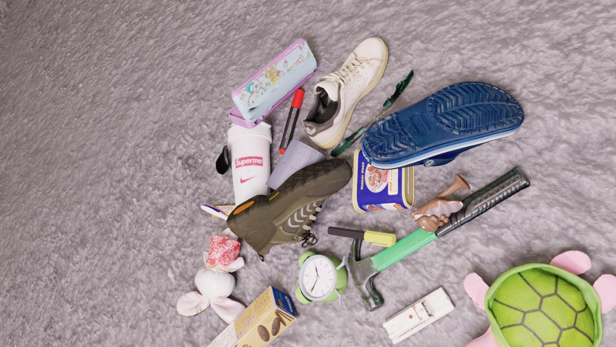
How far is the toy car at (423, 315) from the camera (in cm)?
68.0
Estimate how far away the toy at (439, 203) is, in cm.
68.0
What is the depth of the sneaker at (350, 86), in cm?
85.2
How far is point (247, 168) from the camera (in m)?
0.88
